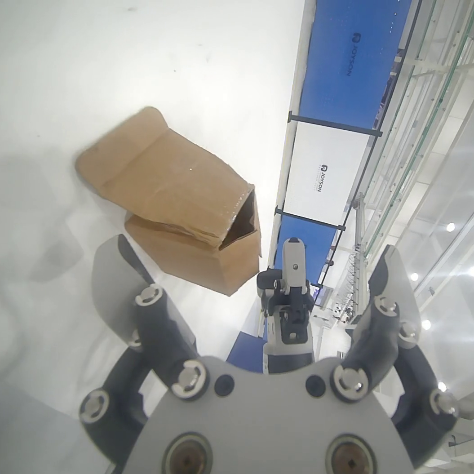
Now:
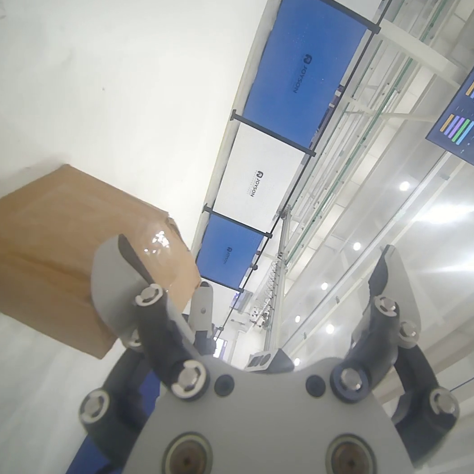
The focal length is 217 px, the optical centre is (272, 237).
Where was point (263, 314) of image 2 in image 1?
[346, 310]
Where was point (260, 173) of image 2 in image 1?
[324, 167]
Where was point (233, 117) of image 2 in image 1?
[290, 118]
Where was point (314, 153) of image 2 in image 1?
[380, 133]
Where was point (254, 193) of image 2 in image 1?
[320, 188]
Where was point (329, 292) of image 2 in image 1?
[421, 282]
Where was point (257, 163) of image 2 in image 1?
[320, 158]
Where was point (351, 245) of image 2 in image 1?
[442, 226]
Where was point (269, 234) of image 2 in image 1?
[342, 227]
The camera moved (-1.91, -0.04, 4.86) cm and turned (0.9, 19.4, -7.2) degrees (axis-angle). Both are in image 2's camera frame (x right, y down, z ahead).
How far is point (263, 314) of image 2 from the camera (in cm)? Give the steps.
Match in image 1: (346, 310)
Lens distortion: small
Without the rotation = (346, 310) rotated by (-0.9, -19.4, 7.2) degrees = (261, 314)
Disparity in x = 261 - 263 = -2 px, too small to triangulate
Depth by eye ≈ 605.1 cm
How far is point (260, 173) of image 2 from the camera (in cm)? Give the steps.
Match in image 1: (324, 167)
Lens distortion: small
Without the rotation = (324, 167) rotated by (-0.9, -19.4, 7.2) degrees = (257, 175)
Disparity in x = 257 - 260 = -3 px, too small to triangulate
Depth by eye ≈ 314.8 cm
